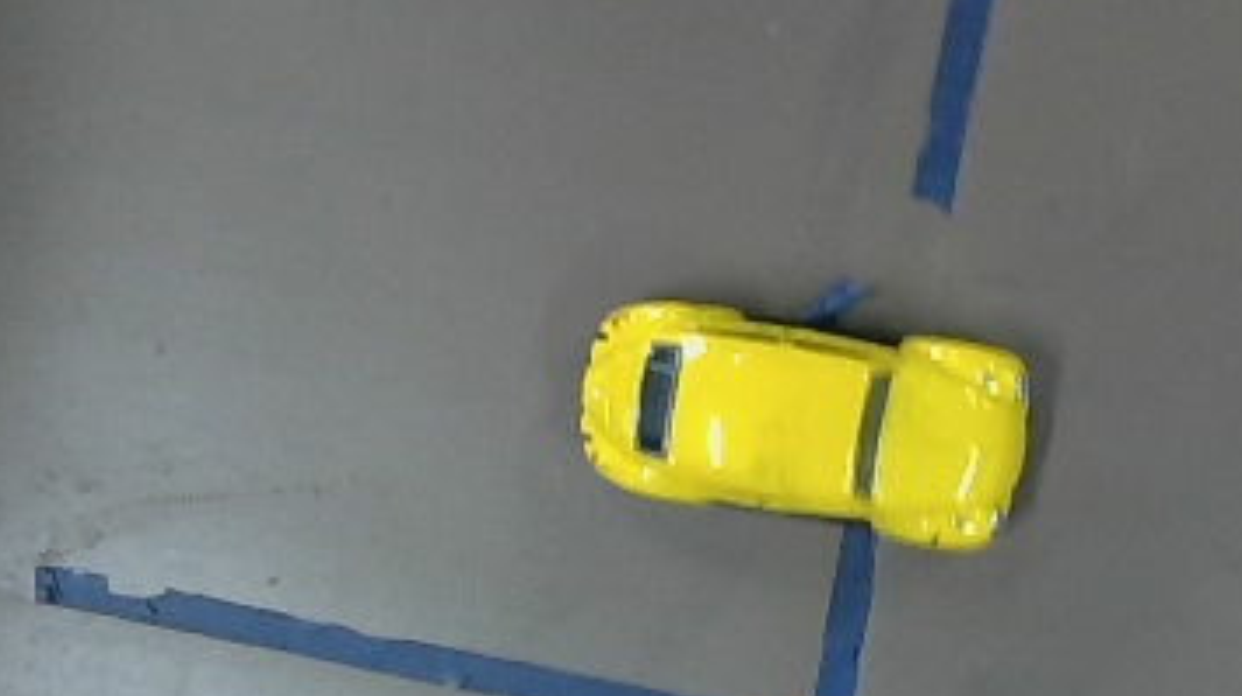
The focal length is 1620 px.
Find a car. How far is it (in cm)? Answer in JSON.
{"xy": [708, 403], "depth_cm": 37.3}
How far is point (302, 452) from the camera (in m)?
0.415
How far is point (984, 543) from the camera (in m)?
0.388
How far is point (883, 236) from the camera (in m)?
0.397
